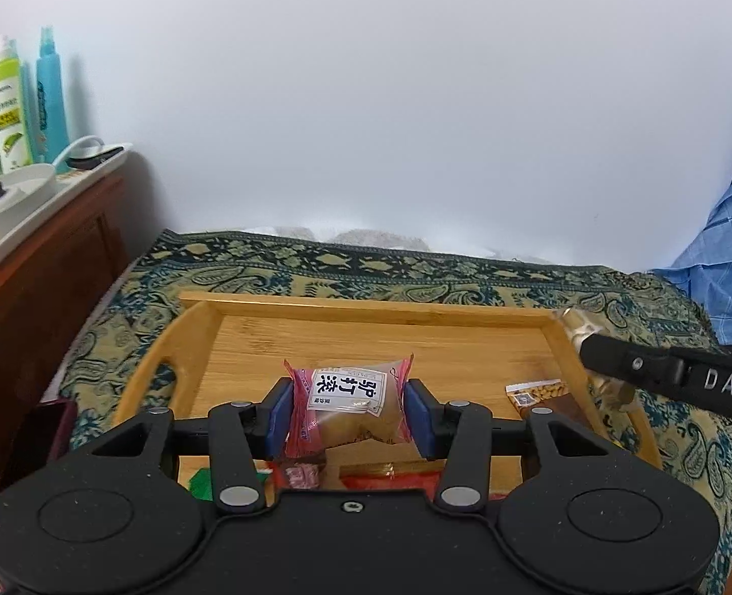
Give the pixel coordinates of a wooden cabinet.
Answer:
(25, 290)

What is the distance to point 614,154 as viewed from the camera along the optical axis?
0.441m

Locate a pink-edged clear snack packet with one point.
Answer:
(349,397)

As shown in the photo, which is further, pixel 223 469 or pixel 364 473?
pixel 364 473

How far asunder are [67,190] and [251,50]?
264mm

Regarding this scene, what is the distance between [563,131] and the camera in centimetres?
42.7

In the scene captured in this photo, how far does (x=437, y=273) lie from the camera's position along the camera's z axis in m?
0.441

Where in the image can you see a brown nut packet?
[541, 399]

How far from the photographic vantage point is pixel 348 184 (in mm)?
479

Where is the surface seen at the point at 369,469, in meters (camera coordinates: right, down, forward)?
(0.003, 0.095, 0.195)

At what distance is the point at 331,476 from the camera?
0.661 ft

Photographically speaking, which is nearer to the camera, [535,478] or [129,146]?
[535,478]

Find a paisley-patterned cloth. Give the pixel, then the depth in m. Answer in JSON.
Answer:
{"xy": [303, 275], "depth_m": 0.399}

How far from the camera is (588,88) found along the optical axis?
38.6 cm

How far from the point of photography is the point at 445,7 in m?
0.337

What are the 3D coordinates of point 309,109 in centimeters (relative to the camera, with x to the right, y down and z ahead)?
(-6.7, -22.9, 41.6)

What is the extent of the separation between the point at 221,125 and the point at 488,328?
39.5 cm

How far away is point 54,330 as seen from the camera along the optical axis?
0.284 metres

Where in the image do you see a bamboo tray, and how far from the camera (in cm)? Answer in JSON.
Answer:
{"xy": [364, 306], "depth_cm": 32.5}

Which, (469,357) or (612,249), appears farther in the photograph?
(612,249)

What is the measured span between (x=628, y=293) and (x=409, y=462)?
432 millimetres

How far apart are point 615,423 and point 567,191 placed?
351mm
